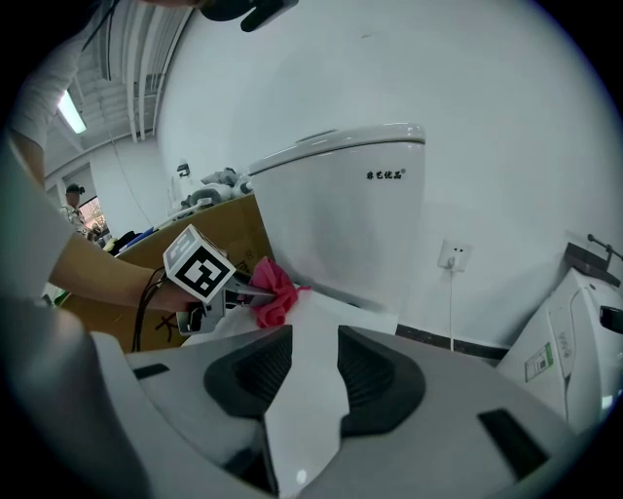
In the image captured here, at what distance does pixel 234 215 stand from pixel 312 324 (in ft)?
1.273

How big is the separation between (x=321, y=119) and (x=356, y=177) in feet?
1.092

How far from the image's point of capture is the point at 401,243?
0.661 ft

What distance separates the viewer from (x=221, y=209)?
1.274 feet

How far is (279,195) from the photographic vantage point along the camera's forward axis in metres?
0.297

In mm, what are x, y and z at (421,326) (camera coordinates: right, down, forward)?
(443, 305, 483)

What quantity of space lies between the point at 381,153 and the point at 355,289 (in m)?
0.250

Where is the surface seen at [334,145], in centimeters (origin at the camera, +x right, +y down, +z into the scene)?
(3.1, -15.2, 18.4)

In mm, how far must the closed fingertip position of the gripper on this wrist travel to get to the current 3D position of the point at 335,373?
158

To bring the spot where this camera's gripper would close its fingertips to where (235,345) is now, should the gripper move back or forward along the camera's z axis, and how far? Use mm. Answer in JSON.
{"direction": "back", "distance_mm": 42}

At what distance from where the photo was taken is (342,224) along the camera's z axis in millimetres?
245

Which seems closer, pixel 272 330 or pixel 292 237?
pixel 272 330

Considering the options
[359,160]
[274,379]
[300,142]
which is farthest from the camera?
[300,142]

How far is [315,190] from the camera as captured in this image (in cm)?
24.0

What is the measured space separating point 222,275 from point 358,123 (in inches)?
18.33

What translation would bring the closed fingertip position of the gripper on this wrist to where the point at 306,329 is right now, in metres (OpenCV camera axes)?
(-0.005, 0.093, 0.148)

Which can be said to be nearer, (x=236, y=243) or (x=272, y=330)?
(x=272, y=330)

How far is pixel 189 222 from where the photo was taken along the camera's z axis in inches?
12.68

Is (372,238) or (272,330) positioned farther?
(372,238)

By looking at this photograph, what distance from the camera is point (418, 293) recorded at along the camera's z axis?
0.438 metres

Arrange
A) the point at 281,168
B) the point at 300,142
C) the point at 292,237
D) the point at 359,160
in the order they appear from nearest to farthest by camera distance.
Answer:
the point at 359,160
the point at 300,142
the point at 281,168
the point at 292,237

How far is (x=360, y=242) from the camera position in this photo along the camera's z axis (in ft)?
0.787

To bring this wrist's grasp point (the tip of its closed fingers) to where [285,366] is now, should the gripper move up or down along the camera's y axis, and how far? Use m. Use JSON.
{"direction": "down", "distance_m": 0.030}

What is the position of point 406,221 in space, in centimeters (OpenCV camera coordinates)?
(13.1, -4.2, 18.4)

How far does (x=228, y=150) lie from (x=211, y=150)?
0.254 m

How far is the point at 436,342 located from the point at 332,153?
0.789 metres

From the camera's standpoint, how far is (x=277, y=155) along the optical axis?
245 mm
